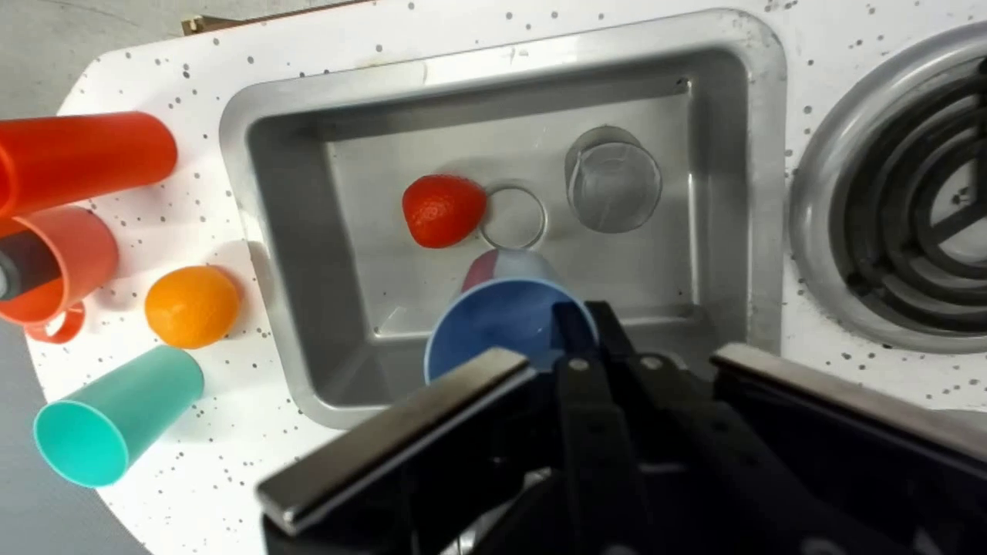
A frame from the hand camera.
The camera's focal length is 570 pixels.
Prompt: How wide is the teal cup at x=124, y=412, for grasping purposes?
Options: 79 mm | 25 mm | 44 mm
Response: 44 mm

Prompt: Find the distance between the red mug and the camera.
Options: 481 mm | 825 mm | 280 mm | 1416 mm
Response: 280 mm

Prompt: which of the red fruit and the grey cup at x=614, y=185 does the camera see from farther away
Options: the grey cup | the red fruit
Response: the red fruit

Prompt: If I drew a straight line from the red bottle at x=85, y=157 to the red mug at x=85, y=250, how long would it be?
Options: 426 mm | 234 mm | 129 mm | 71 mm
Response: 71 mm

